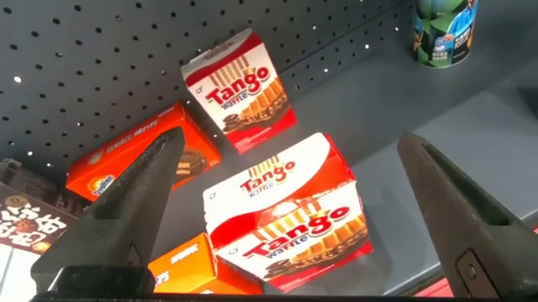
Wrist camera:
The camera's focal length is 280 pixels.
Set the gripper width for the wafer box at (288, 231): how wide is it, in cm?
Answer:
9.5
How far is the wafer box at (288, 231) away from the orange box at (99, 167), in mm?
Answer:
276
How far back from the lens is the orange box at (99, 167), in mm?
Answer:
340
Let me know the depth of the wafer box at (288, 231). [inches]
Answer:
7.2
